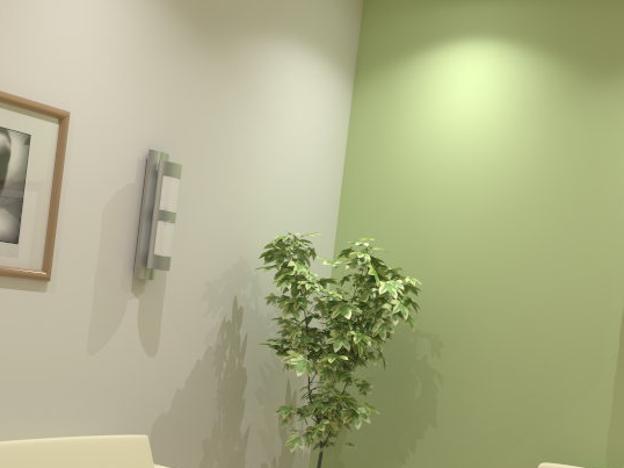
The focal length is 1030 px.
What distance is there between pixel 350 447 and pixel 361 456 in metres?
0.09

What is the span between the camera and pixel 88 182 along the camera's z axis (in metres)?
4.44

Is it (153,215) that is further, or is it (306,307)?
(306,307)

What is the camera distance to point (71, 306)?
14.4 feet

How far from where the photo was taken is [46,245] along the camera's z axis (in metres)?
4.25

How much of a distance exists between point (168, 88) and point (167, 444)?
5.48ft

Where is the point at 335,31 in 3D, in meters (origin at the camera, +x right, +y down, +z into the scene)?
(0.14, -1.13, 5.91)

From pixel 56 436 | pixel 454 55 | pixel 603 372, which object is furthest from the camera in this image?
pixel 454 55

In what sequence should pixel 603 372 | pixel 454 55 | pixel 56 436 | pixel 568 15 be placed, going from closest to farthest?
pixel 56 436, pixel 603 372, pixel 568 15, pixel 454 55

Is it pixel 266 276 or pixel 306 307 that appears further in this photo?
pixel 266 276

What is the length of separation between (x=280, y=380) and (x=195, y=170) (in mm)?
1344

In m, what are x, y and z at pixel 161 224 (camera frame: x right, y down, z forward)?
(-0.66, -0.04, 4.63)

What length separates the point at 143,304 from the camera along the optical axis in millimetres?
4739

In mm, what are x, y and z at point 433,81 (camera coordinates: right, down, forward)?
(679, -845, 5798)

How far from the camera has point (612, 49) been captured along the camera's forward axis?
17.2ft

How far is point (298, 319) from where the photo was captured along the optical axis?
5.09m

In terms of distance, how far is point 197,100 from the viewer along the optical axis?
16.3ft

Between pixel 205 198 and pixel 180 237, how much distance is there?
0.26 meters

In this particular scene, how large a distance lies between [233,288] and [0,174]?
1.54 metres

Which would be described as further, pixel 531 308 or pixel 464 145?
pixel 464 145

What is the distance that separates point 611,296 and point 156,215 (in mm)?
2263

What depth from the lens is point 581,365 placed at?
5100 mm

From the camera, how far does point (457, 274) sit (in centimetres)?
555
